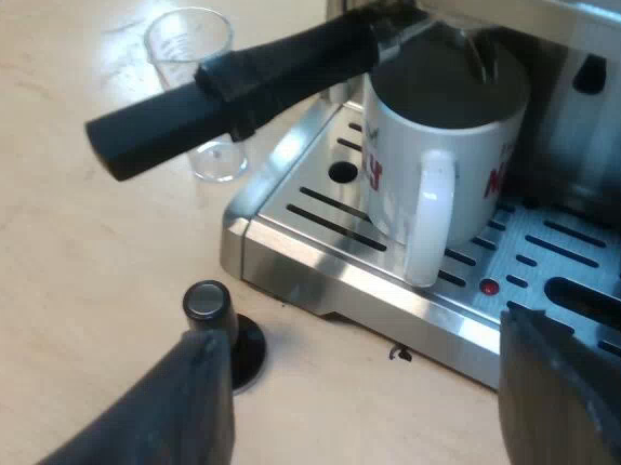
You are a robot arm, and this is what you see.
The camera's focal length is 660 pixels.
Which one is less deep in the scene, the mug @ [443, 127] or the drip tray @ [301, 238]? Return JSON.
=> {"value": "mug"}
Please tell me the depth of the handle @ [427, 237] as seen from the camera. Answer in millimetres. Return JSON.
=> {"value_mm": 298}
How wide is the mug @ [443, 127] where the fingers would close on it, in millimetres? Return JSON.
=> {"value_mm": 73}
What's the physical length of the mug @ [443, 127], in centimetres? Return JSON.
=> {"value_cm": 11.8}
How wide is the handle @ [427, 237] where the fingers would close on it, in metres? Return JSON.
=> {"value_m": 0.015}
